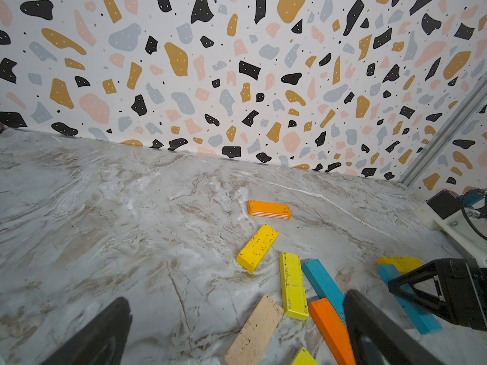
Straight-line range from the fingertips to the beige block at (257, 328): seven inches.
